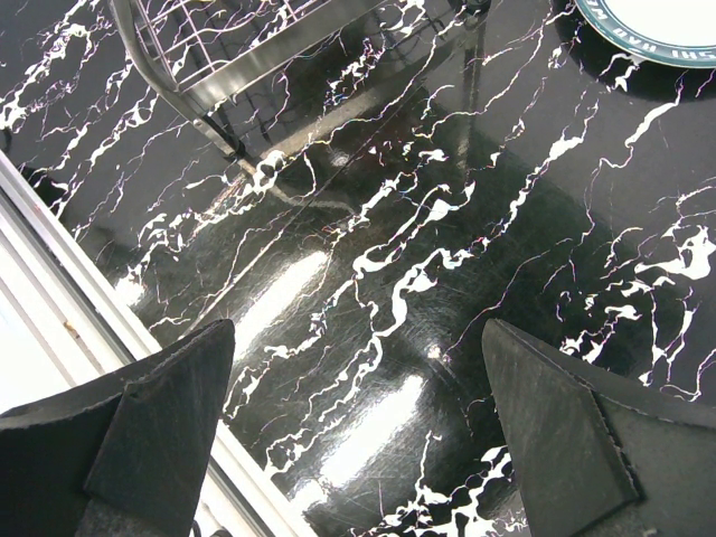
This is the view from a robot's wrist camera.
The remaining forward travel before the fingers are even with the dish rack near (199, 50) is 0.372 m.
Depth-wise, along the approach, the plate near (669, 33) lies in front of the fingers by 0.280 m.
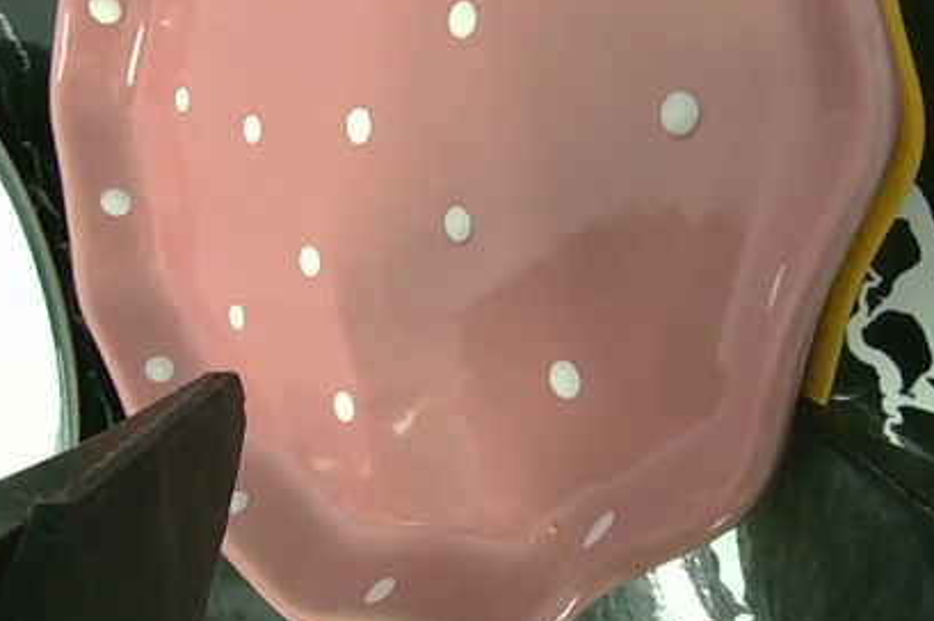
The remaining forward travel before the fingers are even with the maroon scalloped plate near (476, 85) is 0.040 m.
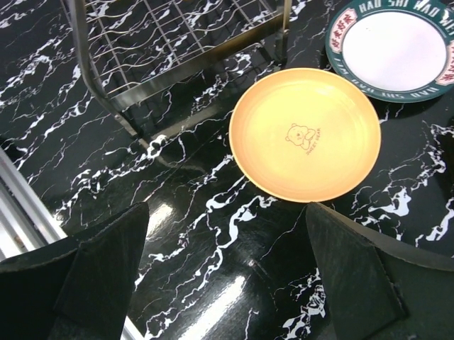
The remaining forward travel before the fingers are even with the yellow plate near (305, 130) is 0.220 m.
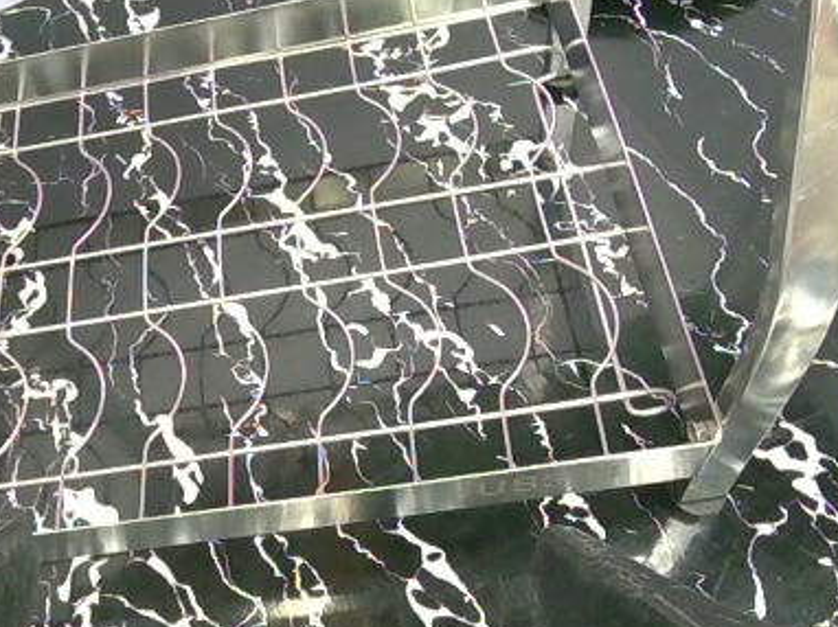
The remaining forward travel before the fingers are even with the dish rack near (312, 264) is 0.289 m.
